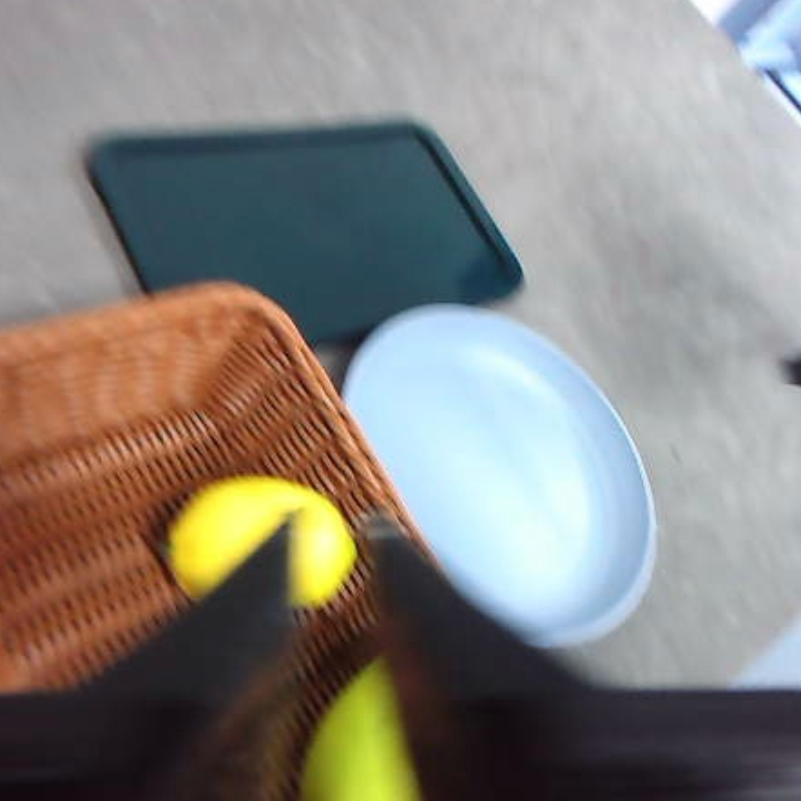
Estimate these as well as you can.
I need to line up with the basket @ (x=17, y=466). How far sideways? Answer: 138 mm to the left.
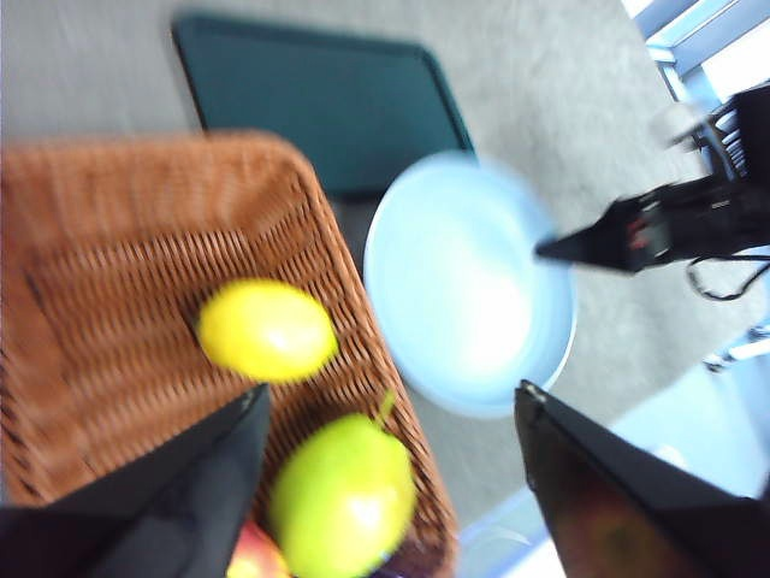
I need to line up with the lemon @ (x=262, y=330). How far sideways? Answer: 71 mm to the left.
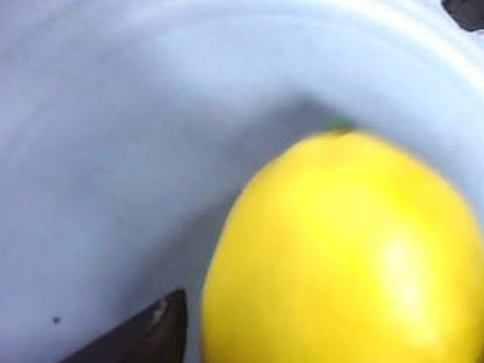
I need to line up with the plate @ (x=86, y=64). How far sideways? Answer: 59 mm to the left.
